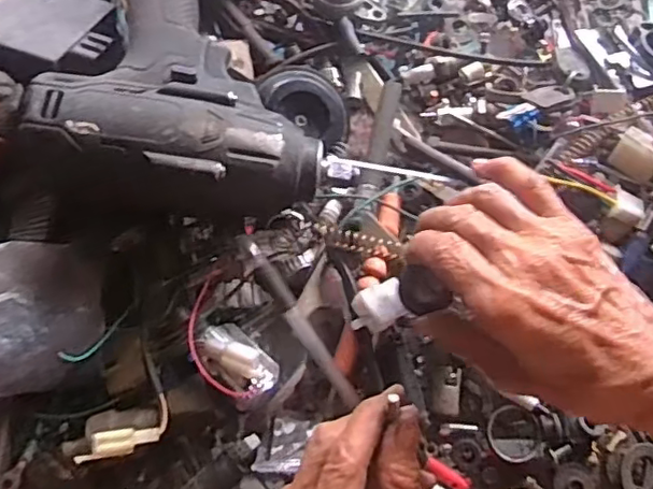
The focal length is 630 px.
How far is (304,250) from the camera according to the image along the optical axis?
0.378 m

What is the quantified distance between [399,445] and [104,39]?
0.964ft

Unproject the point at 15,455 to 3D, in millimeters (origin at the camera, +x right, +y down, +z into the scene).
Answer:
(-166, 112, 364)

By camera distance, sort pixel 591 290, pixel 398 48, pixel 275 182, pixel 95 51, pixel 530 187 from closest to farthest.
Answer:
1. pixel 591 290
2. pixel 530 187
3. pixel 275 182
4. pixel 95 51
5. pixel 398 48

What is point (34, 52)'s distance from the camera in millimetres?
372

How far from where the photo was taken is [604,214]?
0.381 m

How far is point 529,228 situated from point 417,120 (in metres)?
0.158

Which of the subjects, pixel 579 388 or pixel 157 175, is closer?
pixel 579 388

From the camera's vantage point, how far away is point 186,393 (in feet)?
1.195

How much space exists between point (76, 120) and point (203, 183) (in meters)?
0.069

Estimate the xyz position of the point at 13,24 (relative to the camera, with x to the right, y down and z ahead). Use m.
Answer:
(-0.188, -0.133, 0.387)

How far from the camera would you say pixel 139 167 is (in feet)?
1.077

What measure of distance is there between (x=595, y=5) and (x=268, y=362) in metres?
0.338

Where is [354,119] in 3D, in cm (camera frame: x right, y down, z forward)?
(1.9, -8.6, 42.6)

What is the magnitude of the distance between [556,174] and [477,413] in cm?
15.1

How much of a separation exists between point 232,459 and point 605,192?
26.4 centimetres

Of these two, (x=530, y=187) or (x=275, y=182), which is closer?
(x=530, y=187)

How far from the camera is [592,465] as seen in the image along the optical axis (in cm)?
35.3

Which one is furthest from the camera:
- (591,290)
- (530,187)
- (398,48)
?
(398,48)

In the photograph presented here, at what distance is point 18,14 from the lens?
1.300ft

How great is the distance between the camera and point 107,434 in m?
0.332

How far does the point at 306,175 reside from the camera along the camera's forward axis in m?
0.348

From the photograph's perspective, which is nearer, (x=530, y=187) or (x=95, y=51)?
(x=530, y=187)
